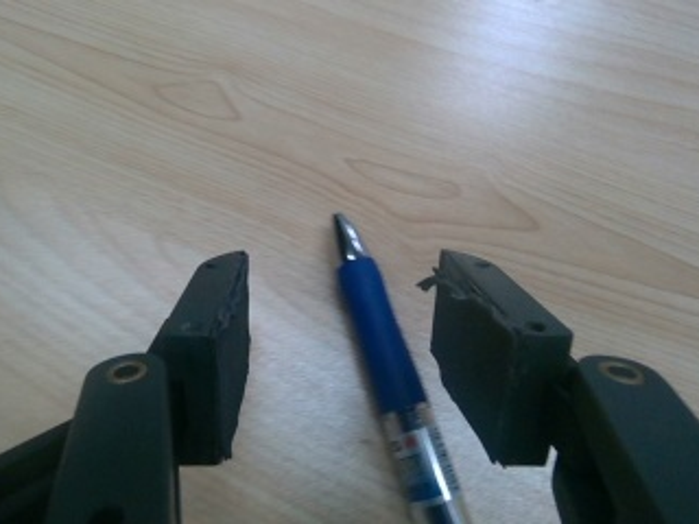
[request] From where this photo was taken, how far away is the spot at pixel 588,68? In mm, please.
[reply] 185 mm.
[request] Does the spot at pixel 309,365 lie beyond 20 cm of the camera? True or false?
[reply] False.
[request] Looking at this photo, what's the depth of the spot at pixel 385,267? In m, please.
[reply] 0.135 m.
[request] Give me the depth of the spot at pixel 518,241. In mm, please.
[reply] 146 mm.
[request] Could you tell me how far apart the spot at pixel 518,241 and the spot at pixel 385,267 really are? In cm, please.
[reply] 4.2 cm.
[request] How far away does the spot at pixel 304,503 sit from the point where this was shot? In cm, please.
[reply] 10.6 cm.
